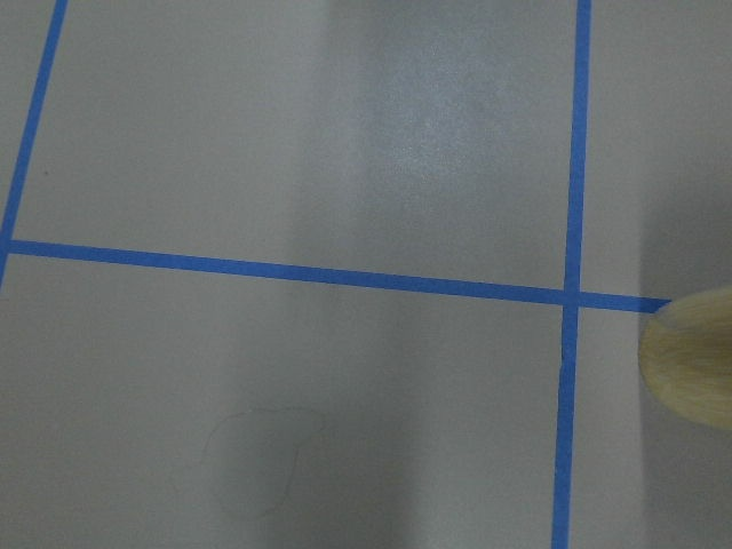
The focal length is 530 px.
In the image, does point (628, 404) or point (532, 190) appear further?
point (532, 190)

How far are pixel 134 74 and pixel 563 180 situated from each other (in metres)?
0.32

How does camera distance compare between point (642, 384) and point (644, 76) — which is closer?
point (642, 384)

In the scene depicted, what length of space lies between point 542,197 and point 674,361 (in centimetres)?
13.1

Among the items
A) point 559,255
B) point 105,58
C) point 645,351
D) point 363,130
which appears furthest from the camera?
point 105,58

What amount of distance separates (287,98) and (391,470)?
0.27 metres

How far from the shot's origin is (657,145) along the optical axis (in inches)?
14.08

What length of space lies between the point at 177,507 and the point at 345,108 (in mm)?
293

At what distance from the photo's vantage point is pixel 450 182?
14.34 inches

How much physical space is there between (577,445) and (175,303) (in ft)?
0.92

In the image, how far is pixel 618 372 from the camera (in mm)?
335

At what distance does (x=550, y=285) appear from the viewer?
0.35m

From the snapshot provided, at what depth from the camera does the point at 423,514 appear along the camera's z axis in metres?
0.33

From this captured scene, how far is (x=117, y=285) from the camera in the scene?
1.214ft

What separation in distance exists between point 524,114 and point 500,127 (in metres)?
0.02

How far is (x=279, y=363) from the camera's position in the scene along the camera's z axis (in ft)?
1.16

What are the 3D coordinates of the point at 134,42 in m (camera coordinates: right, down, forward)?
(-0.177, -0.175, 0.402)

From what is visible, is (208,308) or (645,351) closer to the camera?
(645,351)

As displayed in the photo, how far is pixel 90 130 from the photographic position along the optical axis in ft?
1.28

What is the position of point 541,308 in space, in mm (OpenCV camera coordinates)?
(114, 23, 346)

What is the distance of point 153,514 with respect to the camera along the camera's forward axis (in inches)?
13.45

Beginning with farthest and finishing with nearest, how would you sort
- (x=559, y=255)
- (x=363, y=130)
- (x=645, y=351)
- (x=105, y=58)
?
(x=105, y=58), (x=363, y=130), (x=559, y=255), (x=645, y=351)

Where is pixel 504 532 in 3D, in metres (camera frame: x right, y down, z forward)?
(0.084, 0.160, 0.324)
